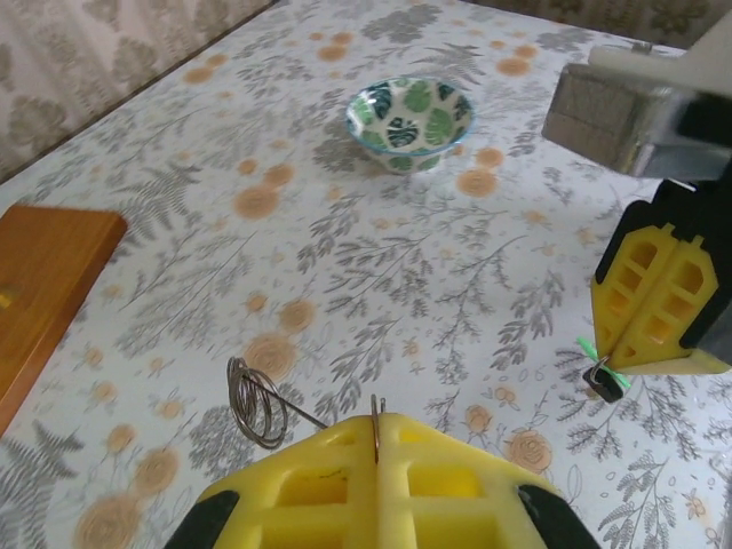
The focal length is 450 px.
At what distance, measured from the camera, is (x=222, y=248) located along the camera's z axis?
1.354ft

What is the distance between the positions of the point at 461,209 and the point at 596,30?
439 mm

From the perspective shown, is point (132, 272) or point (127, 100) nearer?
point (132, 272)

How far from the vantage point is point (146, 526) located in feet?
0.926

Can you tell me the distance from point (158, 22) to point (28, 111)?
0.198 m

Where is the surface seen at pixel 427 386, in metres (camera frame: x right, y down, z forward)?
(0.042, 0.081, 0.325)

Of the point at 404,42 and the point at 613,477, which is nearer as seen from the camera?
the point at 613,477

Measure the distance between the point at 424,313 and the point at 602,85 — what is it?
25.3 centimetres

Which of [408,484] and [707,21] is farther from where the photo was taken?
[707,21]

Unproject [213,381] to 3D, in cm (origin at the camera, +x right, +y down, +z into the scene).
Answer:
(-11.9, 8.1, 33.8)

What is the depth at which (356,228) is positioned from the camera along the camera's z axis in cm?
41.8

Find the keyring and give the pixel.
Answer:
(256, 402)

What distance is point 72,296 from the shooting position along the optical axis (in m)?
0.377

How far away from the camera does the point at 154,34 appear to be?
1.895ft

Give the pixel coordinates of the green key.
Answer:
(588, 348)

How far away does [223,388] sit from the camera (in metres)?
0.334

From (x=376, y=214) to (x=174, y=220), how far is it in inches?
7.88

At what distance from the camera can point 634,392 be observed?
313 mm

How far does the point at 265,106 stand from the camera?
539 mm
